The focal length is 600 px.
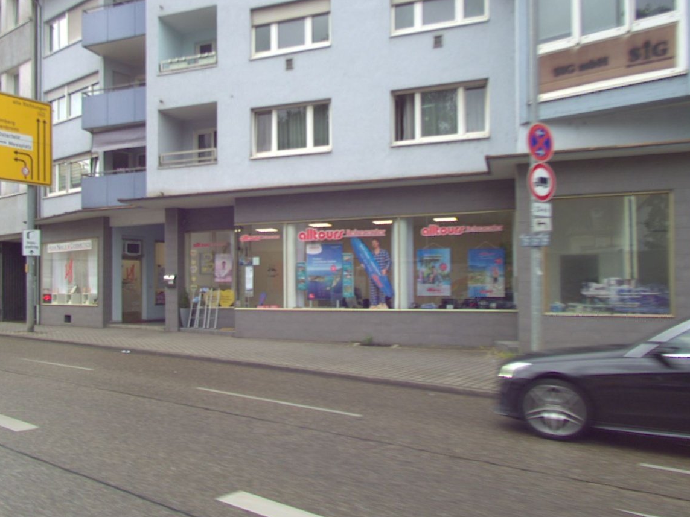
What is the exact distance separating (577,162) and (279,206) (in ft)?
24.0

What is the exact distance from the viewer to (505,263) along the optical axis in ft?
48.7

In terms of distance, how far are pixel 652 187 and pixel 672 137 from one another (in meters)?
0.98

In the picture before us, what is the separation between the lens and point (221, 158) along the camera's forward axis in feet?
55.4

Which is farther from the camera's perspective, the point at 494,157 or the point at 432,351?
the point at 432,351

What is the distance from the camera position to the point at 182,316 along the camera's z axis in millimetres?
18156

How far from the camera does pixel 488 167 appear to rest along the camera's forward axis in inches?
592

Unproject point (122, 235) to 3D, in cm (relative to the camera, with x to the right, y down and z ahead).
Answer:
(-806, -81, 2104)

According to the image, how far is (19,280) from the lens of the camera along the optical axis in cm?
2557

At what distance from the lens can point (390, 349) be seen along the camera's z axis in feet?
47.1

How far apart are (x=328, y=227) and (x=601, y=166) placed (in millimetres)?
9014

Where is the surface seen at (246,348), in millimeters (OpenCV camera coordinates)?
(-2418, 2147, 14519)

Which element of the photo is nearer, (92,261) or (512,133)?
(512,133)

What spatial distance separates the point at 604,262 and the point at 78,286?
686 inches

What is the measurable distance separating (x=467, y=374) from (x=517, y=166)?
17.5 ft

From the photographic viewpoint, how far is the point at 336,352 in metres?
13.8

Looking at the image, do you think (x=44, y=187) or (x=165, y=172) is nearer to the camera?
(x=165, y=172)

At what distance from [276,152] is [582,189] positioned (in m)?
7.79

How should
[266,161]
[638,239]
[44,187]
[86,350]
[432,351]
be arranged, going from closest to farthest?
[638,239] < [432,351] < [86,350] < [266,161] < [44,187]

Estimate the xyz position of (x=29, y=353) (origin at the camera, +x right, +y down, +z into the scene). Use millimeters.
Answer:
(-7681, 2251, 13796)

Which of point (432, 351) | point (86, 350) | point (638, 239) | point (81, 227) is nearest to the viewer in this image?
point (638, 239)

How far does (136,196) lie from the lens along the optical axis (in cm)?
1871

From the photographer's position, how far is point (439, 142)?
15333 mm
